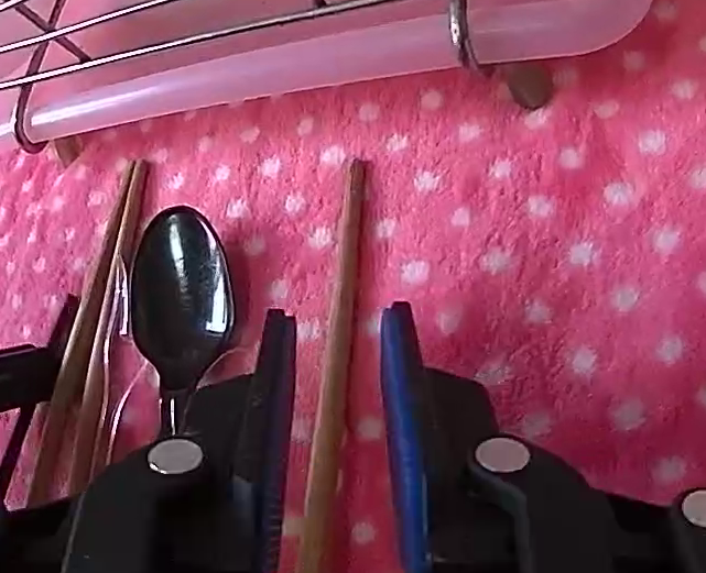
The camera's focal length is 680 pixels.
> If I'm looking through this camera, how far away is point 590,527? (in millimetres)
It's about 72mm away.
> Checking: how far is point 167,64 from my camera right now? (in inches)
About 8.1in from the camera.
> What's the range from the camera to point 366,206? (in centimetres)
19.6cm or so.
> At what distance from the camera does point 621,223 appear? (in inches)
Around 6.4in.
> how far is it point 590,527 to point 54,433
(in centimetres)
19.3cm
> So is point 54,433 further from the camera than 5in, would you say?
yes
